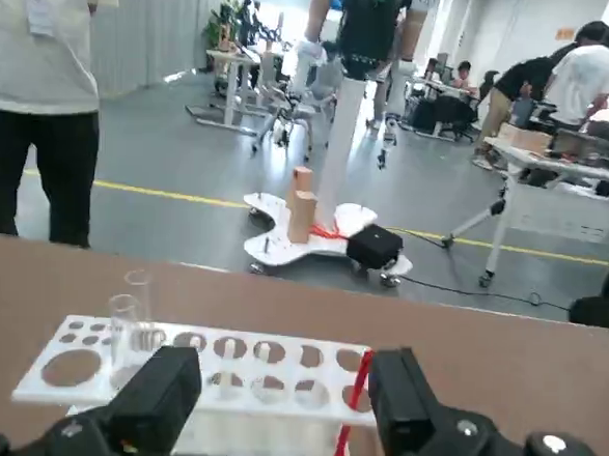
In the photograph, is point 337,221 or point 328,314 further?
point 337,221

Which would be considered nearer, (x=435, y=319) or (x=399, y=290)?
(x=435, y=319)

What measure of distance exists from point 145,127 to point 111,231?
83.46 inches

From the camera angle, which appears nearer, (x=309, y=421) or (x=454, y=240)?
(x=309, y=421)

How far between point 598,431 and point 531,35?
7.233 meters

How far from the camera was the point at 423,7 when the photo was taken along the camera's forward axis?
176.0 centimetres

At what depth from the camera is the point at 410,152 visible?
198.65 inches

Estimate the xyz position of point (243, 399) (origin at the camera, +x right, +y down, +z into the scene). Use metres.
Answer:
(-0.037, 0.106, 0.247)

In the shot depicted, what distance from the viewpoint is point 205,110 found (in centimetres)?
498.0

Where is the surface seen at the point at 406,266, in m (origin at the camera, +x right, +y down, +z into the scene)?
(0.512, 0.196, 2.009)

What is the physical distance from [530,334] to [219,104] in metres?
5.561

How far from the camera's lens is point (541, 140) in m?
2.093

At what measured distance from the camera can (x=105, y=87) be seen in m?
4.474

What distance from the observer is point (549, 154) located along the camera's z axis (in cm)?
207.2

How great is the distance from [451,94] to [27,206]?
5.913m

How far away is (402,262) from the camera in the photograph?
2.044 m

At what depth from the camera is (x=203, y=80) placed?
7.347 metres

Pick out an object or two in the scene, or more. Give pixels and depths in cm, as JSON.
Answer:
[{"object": "person", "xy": [40, 78], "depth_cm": 109.3}]
